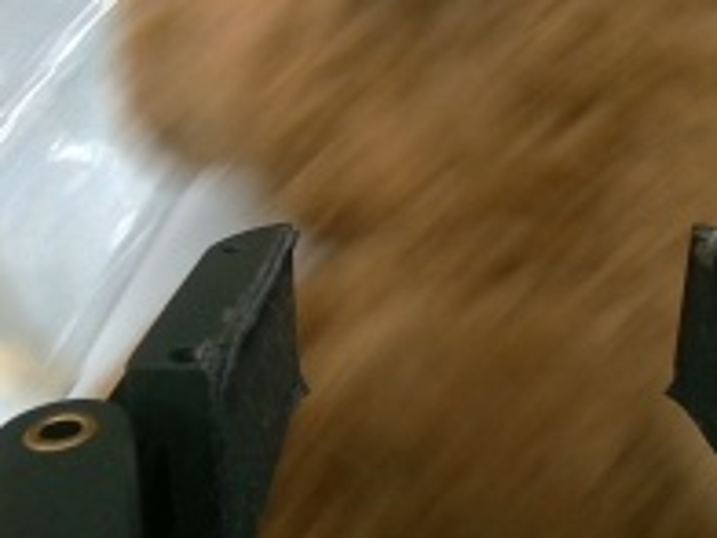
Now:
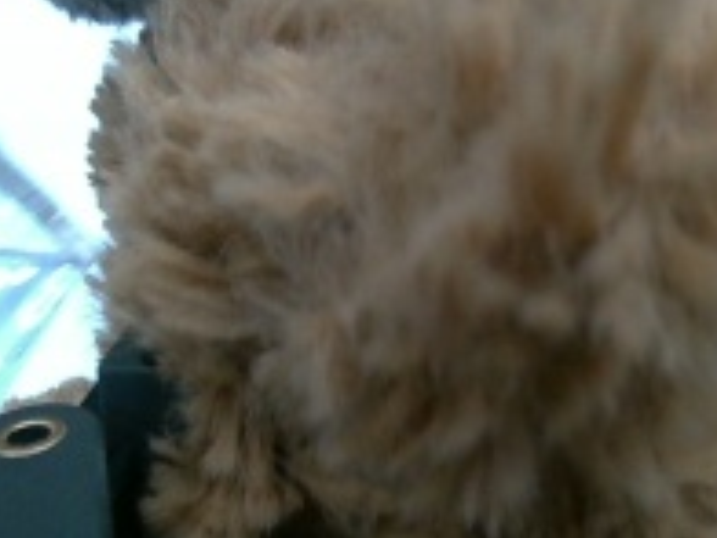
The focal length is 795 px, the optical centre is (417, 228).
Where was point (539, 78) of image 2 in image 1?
out of view
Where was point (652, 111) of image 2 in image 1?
out of view
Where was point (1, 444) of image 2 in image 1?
on the gripper
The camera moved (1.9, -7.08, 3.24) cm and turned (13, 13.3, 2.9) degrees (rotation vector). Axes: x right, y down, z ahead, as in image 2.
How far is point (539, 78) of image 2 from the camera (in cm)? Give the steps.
Same point in image 1: out of view, so can't triangulate
Depth: about 5.7 cm
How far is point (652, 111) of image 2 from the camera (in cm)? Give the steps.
Same point in image 1: out of view, so can't triangulate
Depth: about 5.8 cm
